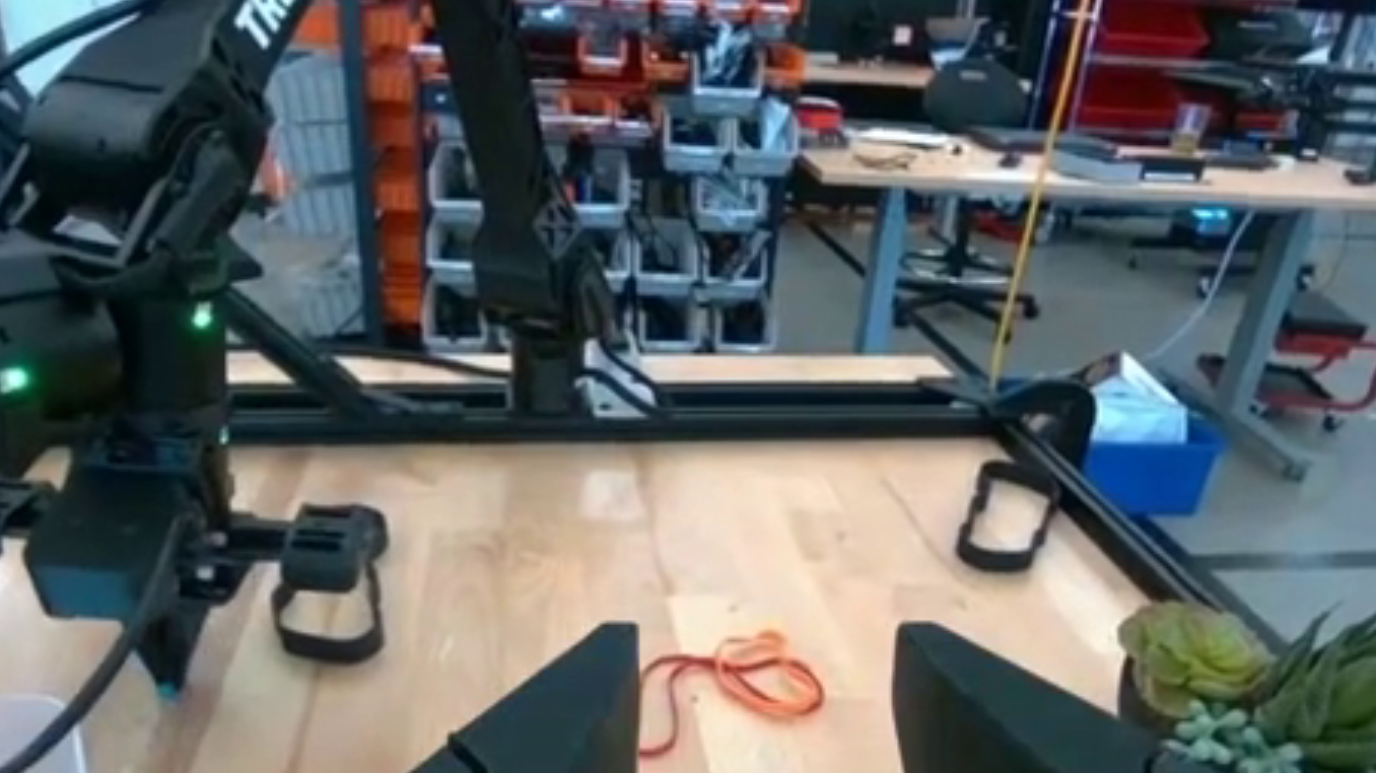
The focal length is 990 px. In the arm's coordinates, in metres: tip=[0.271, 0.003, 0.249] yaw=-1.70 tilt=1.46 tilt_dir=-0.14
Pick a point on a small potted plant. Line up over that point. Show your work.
Small potted plant: pixel (1295, 725)
Going straight down, the gripper lands: below the image
Offset right in the image ~ 0.243 m
Offset up in the image ~ 0.214 m
Image right, in the arm's axes = (cos(yaw), sin(yaw)) = (cos(-1.70), sin(-1.70)) = (-0.129, -0.992)
Image up, in the arm's axes = (-sin(yaw), cos(yaw)) = (0.992, -0.129)
Move = offset right * image right + offset up * image up = 0.243 * (-0.129, -0.992) + 0.214 * (0.992, -0.129) = (0.181, -0.269) m
New position = tip + move = (0.271, 0.003) + (0.181, -0.269) = (0.452, -0.266) m
Distance to move = sqrt(0.181**2 + (-0.269)**2) = 0.324 m
Lined up already (within 0.02 m)? 0.324 >= 0.02, so no
